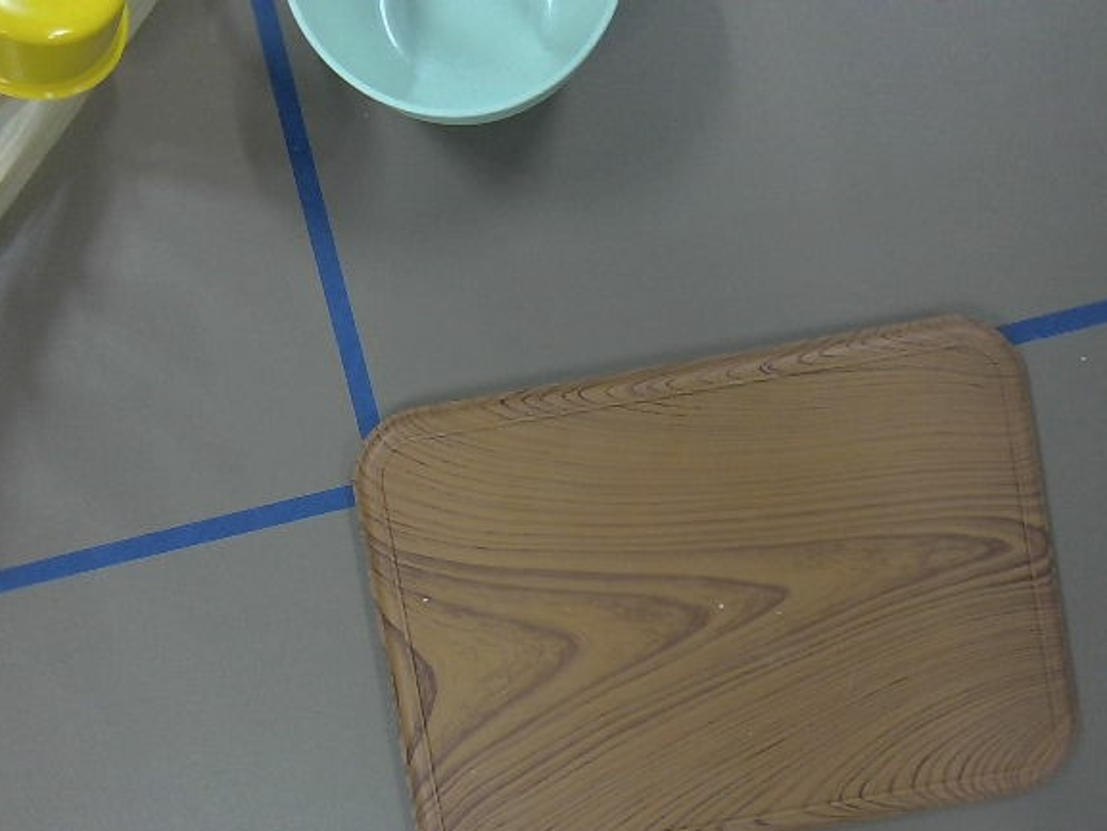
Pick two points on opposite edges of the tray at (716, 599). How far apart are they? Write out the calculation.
Physical size ~ 29.9 cm
Edges: (389, 658), (1051, 542)
Size in pixels = sqrt((1051 - 389)**2 + (658 - 542)**2) = 672 px
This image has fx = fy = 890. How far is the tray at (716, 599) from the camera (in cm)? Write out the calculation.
Depth = focal length * physical size / size in pixels = 890 * 29.9 / 672 = 39.6 cm
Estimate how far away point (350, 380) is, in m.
0.401
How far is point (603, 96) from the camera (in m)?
0.400
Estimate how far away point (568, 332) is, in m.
0.402
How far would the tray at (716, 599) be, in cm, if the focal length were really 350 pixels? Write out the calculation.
Depth = focal length * physical size / size in pixels = 350 * 29.9 / 672 = 15.6 cm
